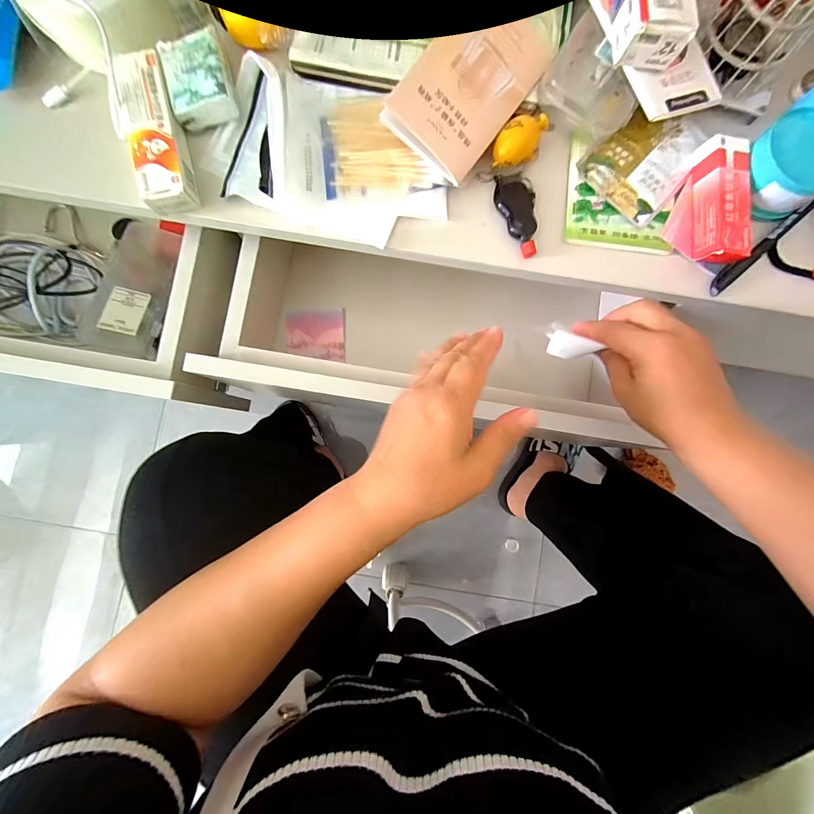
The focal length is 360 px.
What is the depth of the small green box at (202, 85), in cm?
32.8
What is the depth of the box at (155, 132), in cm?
32.3
